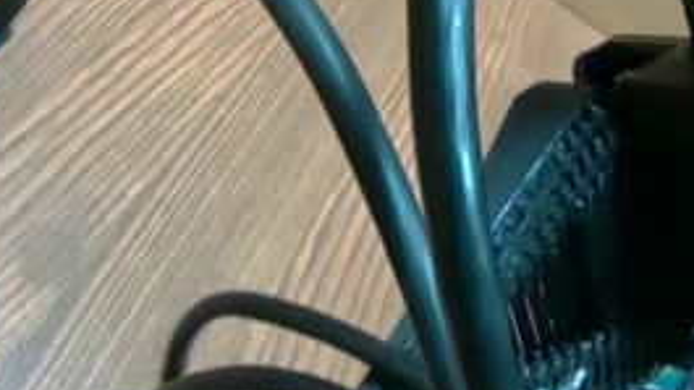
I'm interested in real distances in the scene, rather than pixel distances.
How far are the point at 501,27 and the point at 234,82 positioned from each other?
0.282 metres

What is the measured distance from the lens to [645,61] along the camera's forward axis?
16.7 centimetres

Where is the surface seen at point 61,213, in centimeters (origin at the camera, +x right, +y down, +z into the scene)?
(-14.5, 0.9, 48.1)

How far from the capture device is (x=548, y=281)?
148 mm

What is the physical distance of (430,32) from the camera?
7.5cm

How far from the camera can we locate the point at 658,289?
16.4 centimetres

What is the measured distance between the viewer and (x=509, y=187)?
0.145 meters

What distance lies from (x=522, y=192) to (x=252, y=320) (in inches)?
14.19

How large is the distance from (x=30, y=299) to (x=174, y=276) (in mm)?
71

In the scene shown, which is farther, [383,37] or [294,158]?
[383,37]

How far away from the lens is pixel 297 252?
528mm

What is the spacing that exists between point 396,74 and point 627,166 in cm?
51.2

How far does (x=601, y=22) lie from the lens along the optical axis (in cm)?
82.4

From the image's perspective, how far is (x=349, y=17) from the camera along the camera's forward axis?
0.674 m

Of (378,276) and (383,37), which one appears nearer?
(378,276)

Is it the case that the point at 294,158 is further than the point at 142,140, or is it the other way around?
the point at 294,158

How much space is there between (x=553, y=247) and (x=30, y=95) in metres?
0.427

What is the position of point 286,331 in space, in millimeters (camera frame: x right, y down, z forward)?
(-31, 76, 494)

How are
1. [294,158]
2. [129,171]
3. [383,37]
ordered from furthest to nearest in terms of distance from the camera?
[383,37] → [294,158] → [129,171]

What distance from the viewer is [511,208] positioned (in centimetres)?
14.2

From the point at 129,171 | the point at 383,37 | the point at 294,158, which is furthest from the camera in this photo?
the point at 383,37

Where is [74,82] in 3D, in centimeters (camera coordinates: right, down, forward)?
(-15.5, -6.6, 53.1)

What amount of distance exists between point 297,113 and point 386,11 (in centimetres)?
15.6
